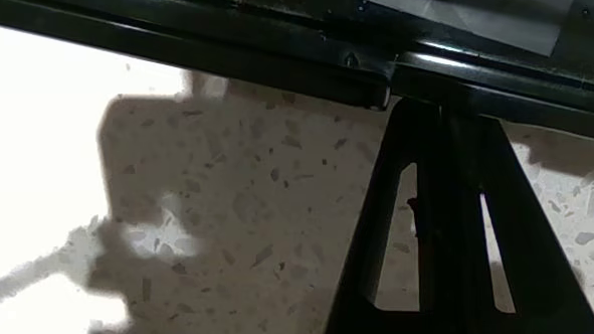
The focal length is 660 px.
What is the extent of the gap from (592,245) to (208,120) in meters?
0.095

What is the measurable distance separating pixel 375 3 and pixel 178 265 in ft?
0.260

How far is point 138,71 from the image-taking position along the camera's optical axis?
5.83 inches

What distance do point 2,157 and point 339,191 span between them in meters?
0.076

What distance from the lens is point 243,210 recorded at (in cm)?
15.5

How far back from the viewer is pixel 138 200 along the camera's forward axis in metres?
0.157

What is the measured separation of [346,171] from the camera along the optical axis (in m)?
0.150

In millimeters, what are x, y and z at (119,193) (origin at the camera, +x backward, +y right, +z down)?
(-157, -40, 6)

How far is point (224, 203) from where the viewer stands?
0.155m

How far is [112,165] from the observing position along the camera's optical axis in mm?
155

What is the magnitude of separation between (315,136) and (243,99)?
0.018 meters

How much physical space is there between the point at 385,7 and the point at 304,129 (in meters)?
0.039

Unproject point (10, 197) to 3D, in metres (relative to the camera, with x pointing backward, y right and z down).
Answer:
(-0.159, -0.064, 0.007)

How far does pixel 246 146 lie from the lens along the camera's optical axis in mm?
151

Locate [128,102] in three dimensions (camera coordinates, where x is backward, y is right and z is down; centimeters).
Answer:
(-15.0, -3.7, -1.4)

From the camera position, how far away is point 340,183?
0.495ft

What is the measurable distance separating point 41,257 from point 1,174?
0.069ft

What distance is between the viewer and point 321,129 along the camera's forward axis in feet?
0.485
